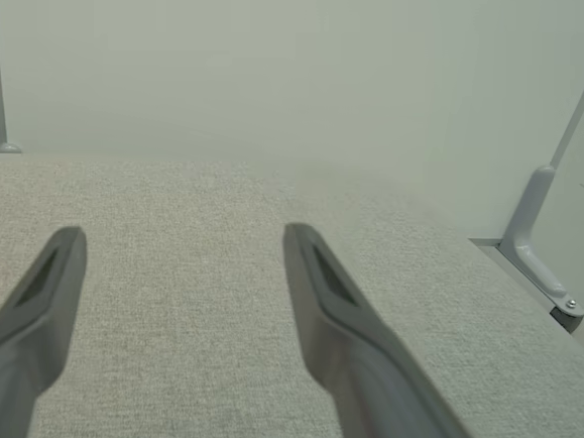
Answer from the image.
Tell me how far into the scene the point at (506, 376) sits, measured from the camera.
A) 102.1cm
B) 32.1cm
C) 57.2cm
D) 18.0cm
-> B)
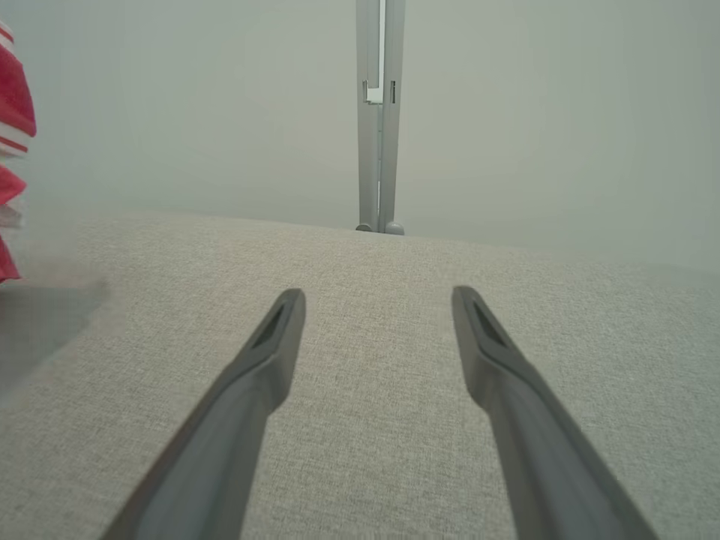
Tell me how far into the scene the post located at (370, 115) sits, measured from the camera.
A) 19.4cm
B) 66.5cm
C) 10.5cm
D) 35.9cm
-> B)
